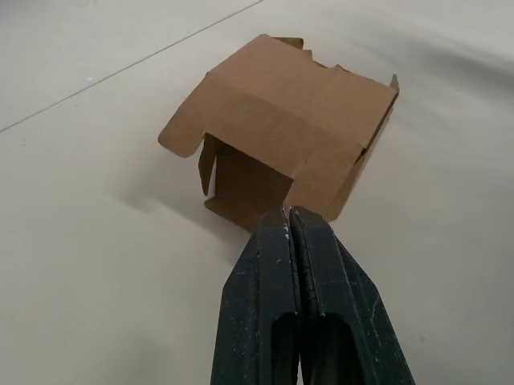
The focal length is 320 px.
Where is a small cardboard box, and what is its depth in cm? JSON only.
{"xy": [287, 124], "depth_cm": 16.4}
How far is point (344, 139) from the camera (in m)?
0.16
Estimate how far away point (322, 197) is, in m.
0.14
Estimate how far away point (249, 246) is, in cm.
7.5
